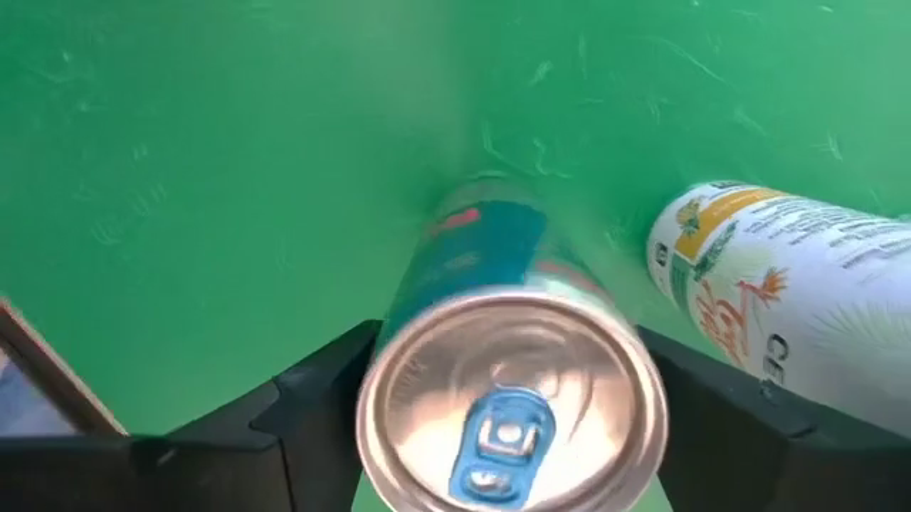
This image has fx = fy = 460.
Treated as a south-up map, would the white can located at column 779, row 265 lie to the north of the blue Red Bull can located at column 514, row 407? no
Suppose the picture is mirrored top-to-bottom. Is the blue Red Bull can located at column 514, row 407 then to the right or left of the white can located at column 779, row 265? left
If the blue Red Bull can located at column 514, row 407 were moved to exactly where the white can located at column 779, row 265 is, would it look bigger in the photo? no
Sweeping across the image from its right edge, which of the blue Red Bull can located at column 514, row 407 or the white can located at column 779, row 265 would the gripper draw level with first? the white can
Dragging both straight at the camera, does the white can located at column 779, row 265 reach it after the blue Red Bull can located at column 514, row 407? yes
